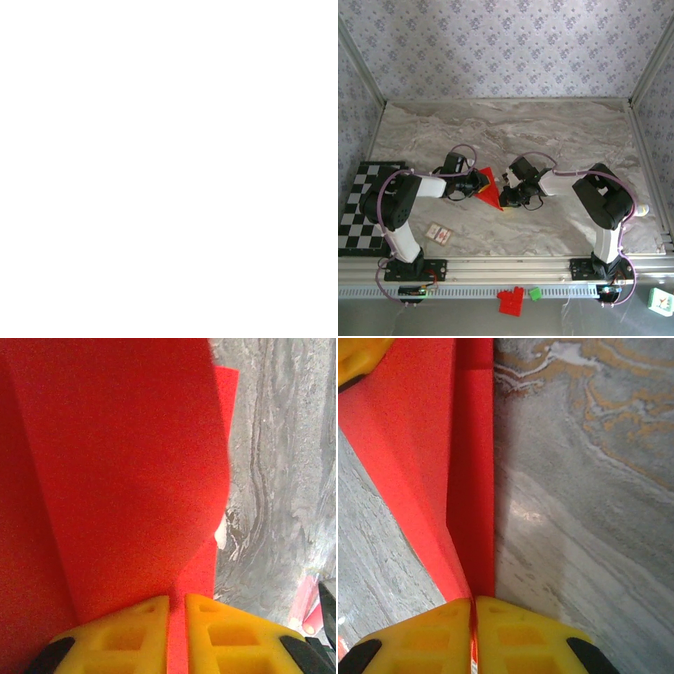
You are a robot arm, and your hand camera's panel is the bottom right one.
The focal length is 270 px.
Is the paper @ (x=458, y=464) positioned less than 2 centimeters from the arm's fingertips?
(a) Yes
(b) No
b
